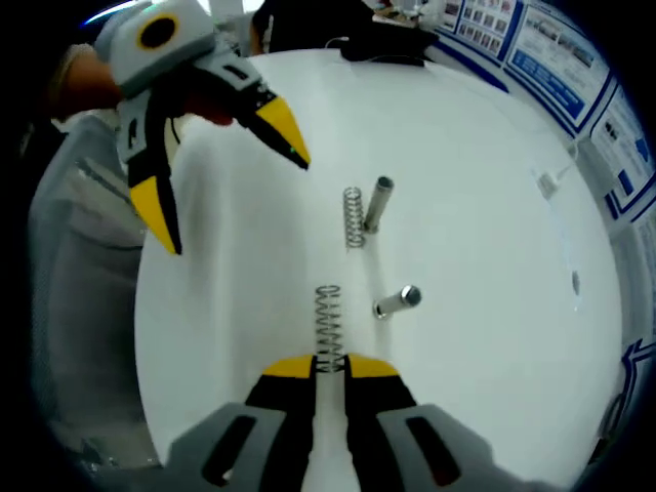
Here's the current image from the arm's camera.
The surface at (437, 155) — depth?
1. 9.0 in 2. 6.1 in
1
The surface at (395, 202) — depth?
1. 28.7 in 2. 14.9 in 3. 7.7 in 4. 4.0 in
3
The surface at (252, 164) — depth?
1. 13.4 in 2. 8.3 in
2
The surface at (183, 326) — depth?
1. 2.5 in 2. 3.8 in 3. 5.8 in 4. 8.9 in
3
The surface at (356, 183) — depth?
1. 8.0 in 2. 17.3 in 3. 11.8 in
1
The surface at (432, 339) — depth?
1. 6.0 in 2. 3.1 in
1
